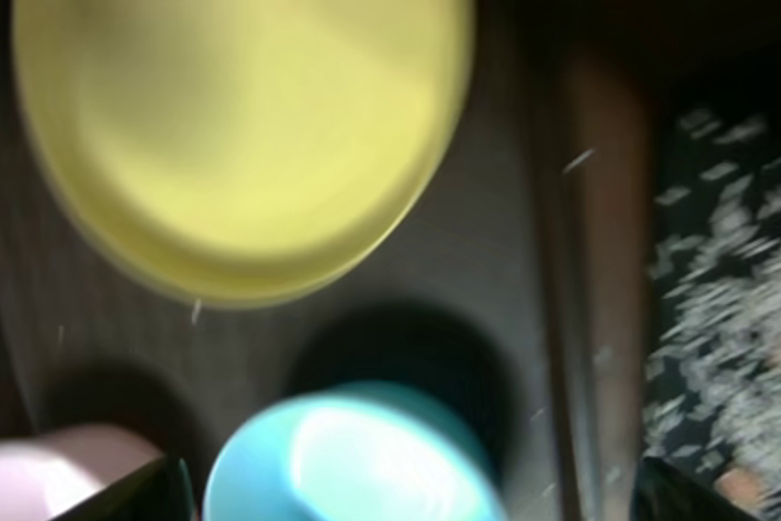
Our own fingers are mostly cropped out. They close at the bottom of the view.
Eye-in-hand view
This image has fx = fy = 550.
For alignment with the light blue bowl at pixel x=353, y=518, what lateral step should the arm take? I need it in m. No need to be exact.
Answer: left by 0.02 metres
if the hand moves 0.06 metres straight ahead, does it still fall short of the light blue bowl
Yes or no?
Answer: yes
vertical distance from gripper axis to the light blue bowl (tool frame)? I need it in m. No need to be exact.
Answer: down by 0.12 metres
